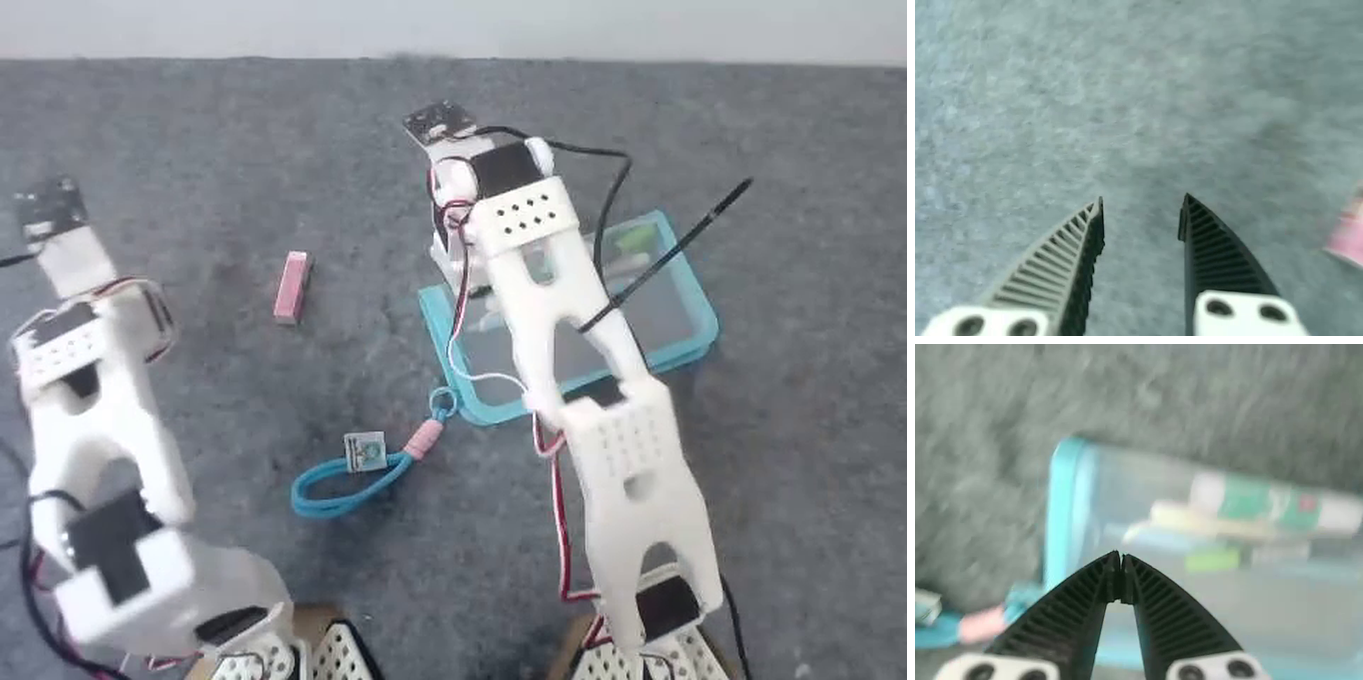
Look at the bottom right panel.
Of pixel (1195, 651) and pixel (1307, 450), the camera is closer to pixel (1195, 651).
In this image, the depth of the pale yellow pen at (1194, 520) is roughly 174 millimetres.
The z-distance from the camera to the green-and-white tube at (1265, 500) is 170 millimetres.
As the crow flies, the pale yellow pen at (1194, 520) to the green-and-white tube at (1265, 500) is 39 millimetres.
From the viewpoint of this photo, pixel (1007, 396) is 151 millimetres away.
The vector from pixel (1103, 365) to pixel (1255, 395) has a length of 73 millimetres.
